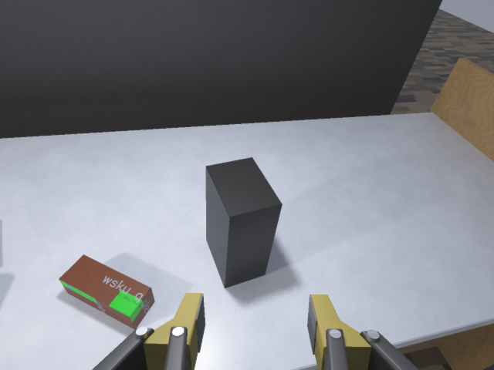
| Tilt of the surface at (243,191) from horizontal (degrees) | 0° |
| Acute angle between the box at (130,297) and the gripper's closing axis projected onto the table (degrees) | 23° |
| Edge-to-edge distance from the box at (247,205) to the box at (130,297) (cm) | 10.5 cm |
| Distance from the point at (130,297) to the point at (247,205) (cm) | 20.8 cm |
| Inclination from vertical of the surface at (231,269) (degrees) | 0° |
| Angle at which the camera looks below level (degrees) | 44° |
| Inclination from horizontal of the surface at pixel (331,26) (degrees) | 90° |
